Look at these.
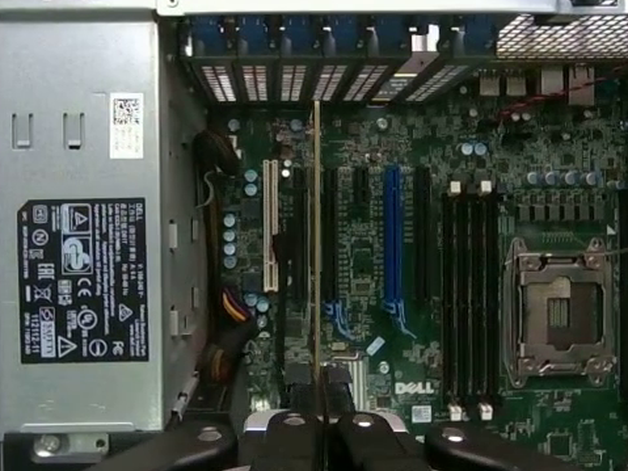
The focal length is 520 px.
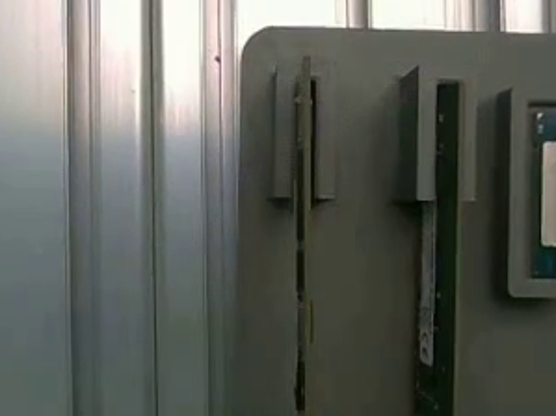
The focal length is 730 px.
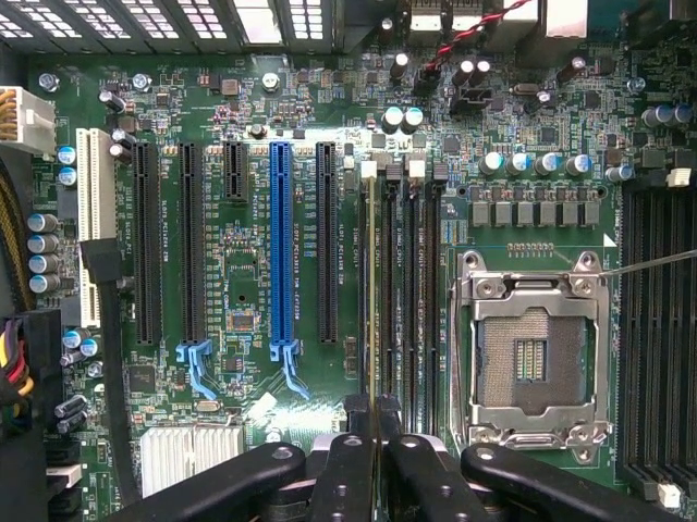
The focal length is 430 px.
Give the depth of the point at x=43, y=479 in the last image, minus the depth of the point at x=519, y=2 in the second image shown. -4.4 centimetres
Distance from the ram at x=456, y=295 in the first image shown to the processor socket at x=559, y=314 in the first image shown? 7.2 centimetres
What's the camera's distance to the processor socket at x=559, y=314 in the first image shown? 36.2 centimetres
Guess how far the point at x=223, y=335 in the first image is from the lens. 28.4 centimetres
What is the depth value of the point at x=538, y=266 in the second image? 20.0 centimetres
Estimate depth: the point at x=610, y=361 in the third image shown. 20.3 centimetres
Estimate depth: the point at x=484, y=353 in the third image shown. 19.9 centimetres
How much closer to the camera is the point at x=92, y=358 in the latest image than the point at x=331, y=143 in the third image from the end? 15.2 centimetres
